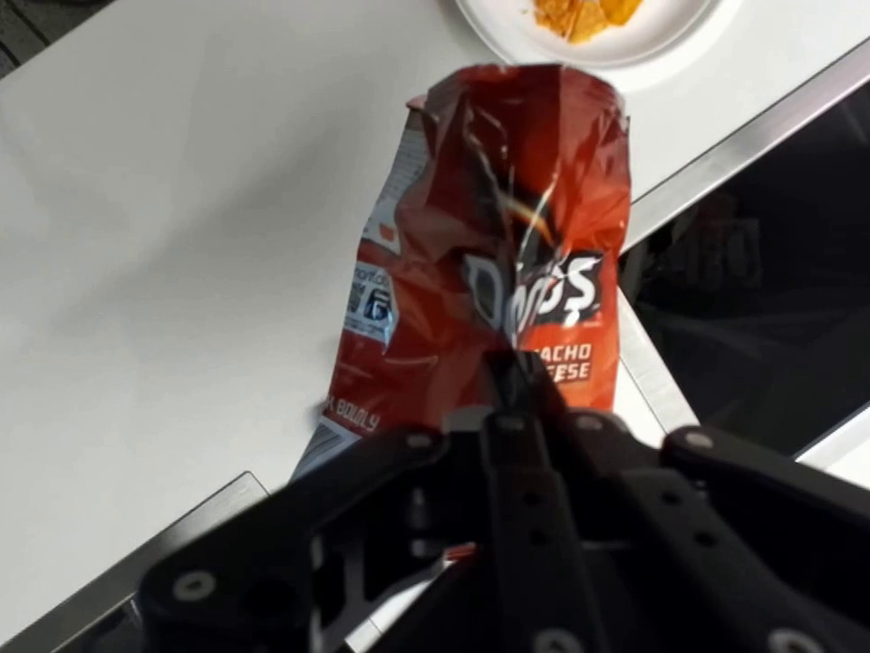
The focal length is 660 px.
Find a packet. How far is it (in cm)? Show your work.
Pixel: (428, 353)
Edges: (358, 250), (616, 323)
Apparent size = sqrt((616 - 358)**2 + (323 - 250)**2) = 268 px
True size ~ 7.2 cm
Distance = focal length * true size / apparent size = 660 * 7.2 / 268 = 17.7 cm
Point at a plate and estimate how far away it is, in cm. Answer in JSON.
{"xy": [686, 36], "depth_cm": 30.4}
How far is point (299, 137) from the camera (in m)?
0.30
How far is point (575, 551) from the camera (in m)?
0.09
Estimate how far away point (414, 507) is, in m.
0.12
